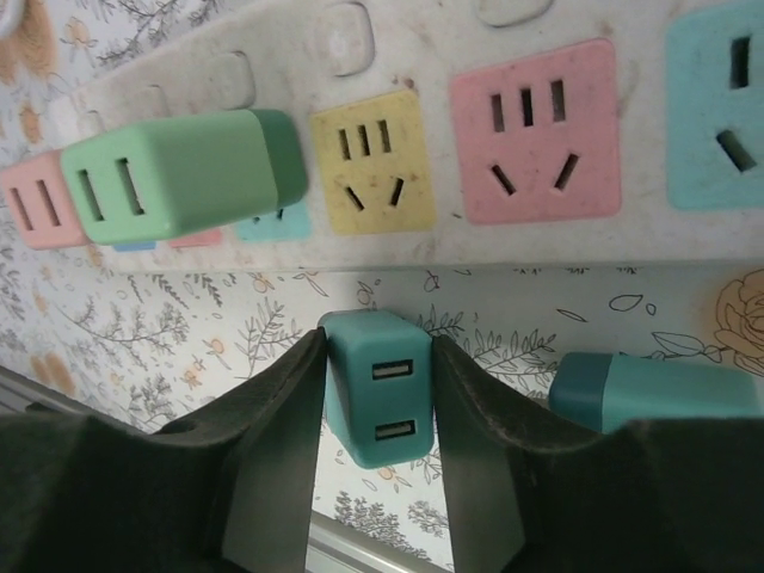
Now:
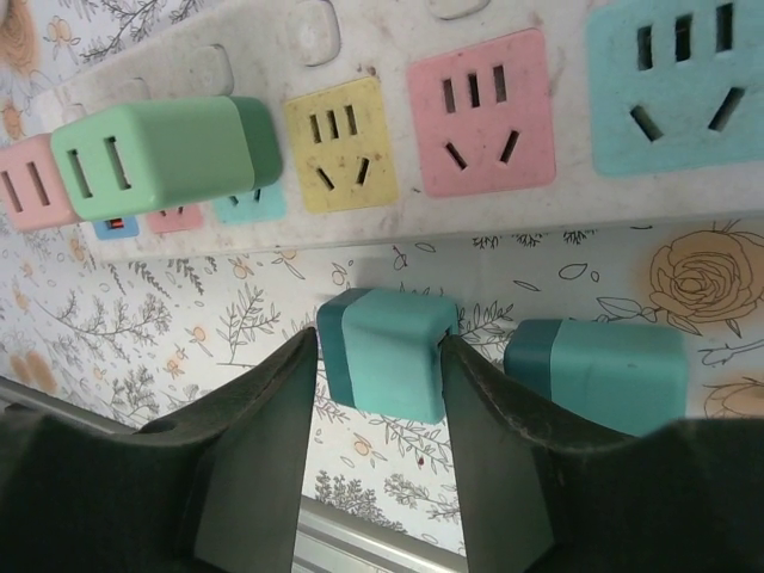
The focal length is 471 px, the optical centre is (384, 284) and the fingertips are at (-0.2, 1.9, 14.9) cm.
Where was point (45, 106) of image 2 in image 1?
[61, 113]
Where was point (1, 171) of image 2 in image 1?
[11, 187]
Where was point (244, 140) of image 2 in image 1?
[266, 157]
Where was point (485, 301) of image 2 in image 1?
[524, 329]
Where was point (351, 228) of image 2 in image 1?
[382, 253]
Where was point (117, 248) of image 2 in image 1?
[134, 260]
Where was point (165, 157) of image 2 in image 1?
[181, 181]
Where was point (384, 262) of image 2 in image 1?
[415, 284]
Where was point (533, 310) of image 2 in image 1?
[578, 342]
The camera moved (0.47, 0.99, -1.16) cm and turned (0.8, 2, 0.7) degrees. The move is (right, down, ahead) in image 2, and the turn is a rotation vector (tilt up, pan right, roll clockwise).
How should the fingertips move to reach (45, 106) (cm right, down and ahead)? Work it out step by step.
In image 1: (61, 113)
Lens distortion: small
Without the rotation = (61, 113) rotated by (-0.8, -2, -0.7) degrees = (36, 120)
Parallax in y = 120 − 106 = 14 px
Pixels from centre = 120 − 284 = -164 px
Depth = (focal length × move down − pixels from centre × move ahead) ÷ parallax = (471 × 0.99 − (-164) × (-1.16)) ÷ 14 = (466.29 − 190.24) ÷ 14 = 276.05 ÷ 14 = 19.7 cm
Right of the camera = (x − centre x) × depth ÷ focal length = (45 − 384) × 19.7 ÷ 471 = -14.2 cm
Down from the camera = (y − centre y) × depth ÷ focal length = (106 − 284) × 19.7 ÷ 471 = -7.4 cm
Offset = (right, down, depth) − fingertips = (-14.2, -7.4, 19.7) − (-0.2, 1.9, 14.9) = (-14.0, -9.3, 4.8) cm
If I closed now, would that point be between the fingertips? no
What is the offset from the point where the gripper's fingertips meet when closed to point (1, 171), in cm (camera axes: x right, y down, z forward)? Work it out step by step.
In image 1: (11, 187)
Lens distortion: small
Without the rotation = (11, 187) rotated by (-0.8, -2, -0.7) degrees = (-17, 196)
Parallax in y = 196 − 171 = 25 px
Pixels from centre = 196 − 284 = -88 px
Depth = (focal length × move down − pixels from centre × move ahead) ÷ parallax = (471 × 0.99 − (-88) × (-1.16)) ÷ 25 = (466.29 − 102.08) ÷ 25 = 364.21 ÷ 25 = 14.6 cm
Right of the camera ≈ -12.0 cm
Down from the camera ≈ -3.6 cm
Offset = (right, down, depth) − fingertips = (-12.0, -3.6, 14.6) − (-0.2, 1.9, 14.9) = (-11.8, -5.5, -0.3) cm
If I closed now, would that point be between the fingertips? no
